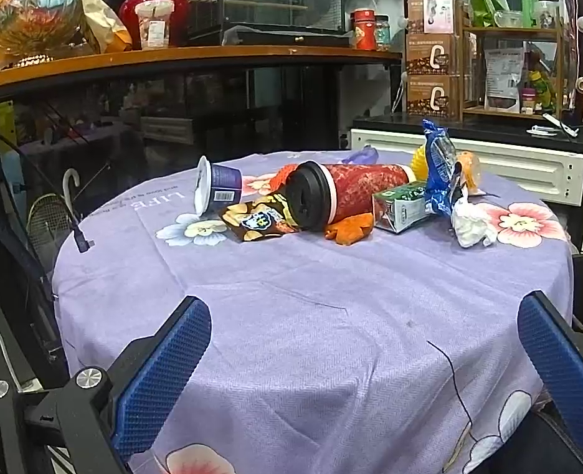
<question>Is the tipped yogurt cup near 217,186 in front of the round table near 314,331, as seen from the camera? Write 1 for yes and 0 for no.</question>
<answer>0</answer>
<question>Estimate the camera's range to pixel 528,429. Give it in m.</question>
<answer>0.343 m.</answer>
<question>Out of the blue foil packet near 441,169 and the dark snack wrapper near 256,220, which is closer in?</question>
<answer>The blue foil packet.</answer>
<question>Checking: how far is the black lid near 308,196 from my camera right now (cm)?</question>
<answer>46.0 cm.</answer>
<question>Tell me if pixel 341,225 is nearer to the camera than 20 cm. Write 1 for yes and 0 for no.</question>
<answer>0</answer>
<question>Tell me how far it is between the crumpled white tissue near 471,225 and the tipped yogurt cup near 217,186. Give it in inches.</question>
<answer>13.9 in.</answer>
